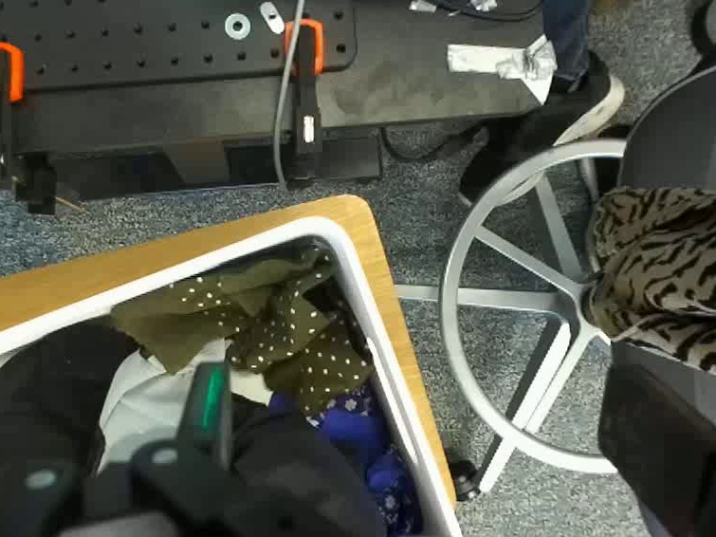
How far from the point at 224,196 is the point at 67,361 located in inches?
29.94

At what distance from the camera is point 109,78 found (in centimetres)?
51.4

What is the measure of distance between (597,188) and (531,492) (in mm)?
610

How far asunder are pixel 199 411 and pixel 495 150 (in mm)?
1094

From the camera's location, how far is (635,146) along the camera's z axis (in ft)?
1.94

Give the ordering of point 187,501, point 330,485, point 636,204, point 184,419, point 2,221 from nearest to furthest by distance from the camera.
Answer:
point 187,501
point 184,419
point 636,204
point 330,485
point 2,221

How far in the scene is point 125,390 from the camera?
52.9cm

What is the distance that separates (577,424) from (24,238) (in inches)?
43.02

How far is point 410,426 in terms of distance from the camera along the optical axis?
46.5cm

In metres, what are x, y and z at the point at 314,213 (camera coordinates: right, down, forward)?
(-0.038, -0.046, 0.588)

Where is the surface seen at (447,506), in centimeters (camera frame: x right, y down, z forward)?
(5.8, 15.7, 46.4)

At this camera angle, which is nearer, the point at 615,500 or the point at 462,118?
the point at 462,118

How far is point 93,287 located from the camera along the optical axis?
23.52 inches

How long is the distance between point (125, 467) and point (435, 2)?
493mm

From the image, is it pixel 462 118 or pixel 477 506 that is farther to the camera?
pixel 477 506

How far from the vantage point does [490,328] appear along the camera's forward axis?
1.37 meters

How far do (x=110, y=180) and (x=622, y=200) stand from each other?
101.2 centimetres

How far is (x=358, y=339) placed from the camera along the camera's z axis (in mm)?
505

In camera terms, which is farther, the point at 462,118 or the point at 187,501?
the point at 462,118

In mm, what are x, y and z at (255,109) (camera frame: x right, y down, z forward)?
(-79, -121, 531)

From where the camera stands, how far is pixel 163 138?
527 millimetres

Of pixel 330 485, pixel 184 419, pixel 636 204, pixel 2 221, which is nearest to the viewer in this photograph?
pixel 184 419

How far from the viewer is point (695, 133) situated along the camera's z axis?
0.52m
